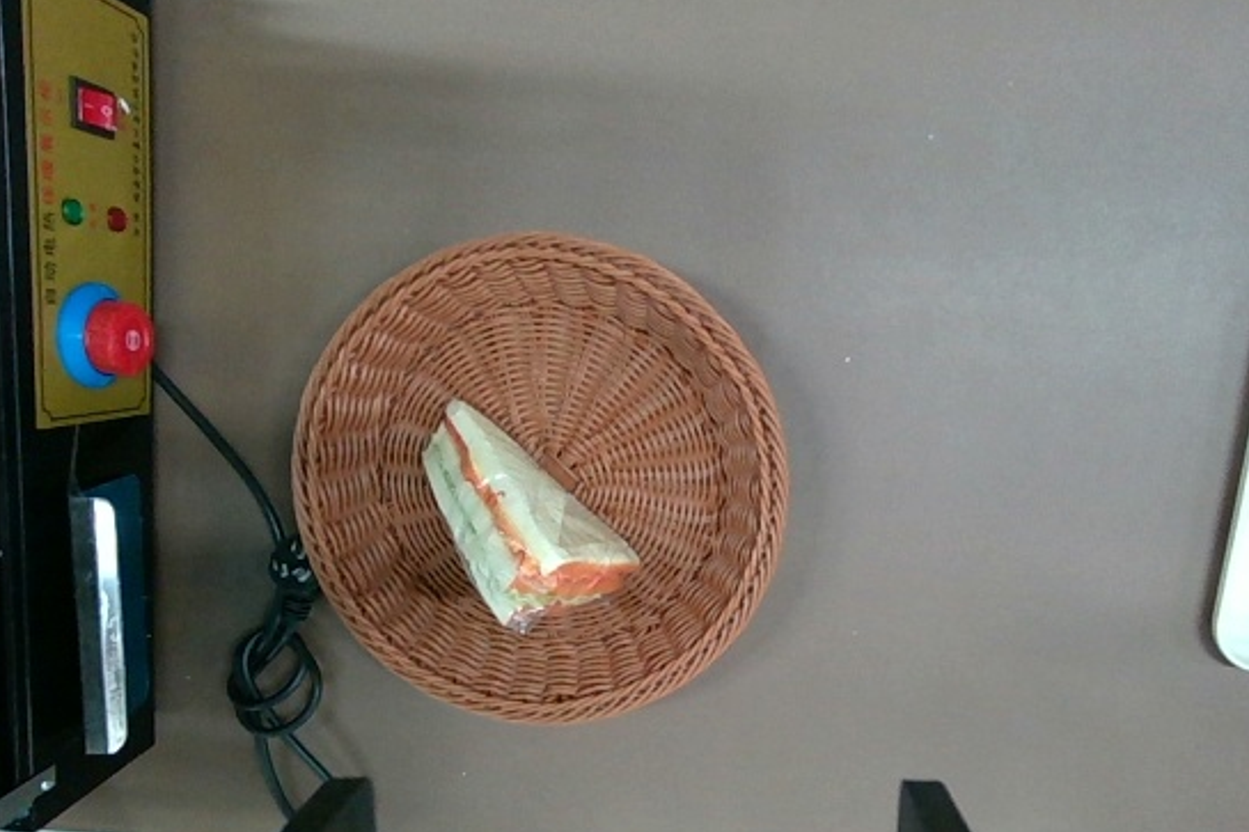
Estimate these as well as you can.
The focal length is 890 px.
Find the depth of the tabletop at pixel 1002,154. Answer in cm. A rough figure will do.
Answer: around 54 centimetres
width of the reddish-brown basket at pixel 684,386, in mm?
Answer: around 291 millimetres
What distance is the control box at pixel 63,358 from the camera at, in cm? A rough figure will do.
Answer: around 47 centimetres
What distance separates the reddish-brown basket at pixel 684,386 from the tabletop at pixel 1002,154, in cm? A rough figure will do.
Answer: around 24 centimetres
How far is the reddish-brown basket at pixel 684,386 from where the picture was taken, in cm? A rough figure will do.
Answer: around 55 centimetres
